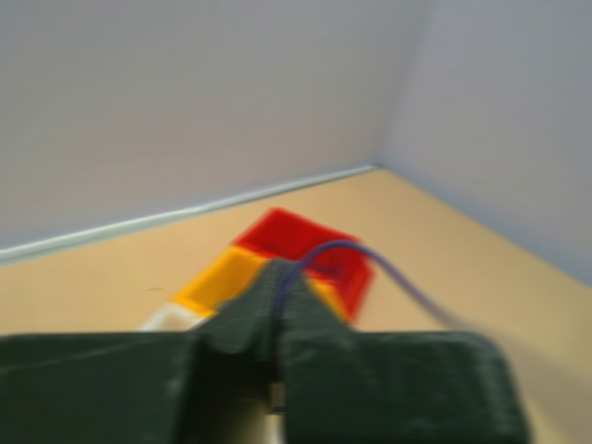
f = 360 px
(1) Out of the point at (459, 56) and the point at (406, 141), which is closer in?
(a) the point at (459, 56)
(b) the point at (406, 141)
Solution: a
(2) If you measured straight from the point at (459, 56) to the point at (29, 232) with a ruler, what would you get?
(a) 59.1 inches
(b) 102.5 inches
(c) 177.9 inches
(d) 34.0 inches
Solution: d
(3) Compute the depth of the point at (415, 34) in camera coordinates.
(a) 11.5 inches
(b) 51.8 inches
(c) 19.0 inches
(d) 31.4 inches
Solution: d
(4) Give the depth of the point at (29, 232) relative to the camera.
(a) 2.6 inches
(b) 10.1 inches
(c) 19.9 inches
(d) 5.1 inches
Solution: c
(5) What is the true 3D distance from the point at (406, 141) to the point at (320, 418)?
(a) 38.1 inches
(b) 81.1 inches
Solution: a
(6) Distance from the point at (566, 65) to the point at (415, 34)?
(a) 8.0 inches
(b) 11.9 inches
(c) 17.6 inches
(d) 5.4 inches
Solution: b
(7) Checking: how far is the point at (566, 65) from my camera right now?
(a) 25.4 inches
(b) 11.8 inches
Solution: a
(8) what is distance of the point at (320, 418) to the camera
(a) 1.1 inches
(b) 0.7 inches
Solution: a
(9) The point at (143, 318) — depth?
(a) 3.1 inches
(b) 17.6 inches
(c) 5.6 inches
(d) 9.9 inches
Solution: b
